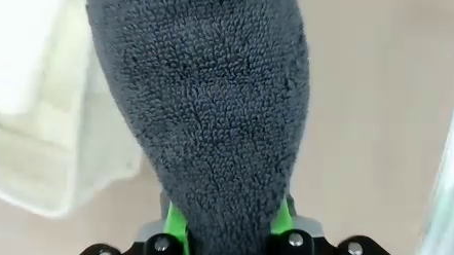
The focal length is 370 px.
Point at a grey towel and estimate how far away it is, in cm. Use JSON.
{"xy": [196, 23], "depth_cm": 10.0}
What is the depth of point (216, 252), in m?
0.116
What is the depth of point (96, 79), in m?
0.266
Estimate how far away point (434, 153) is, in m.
0.346
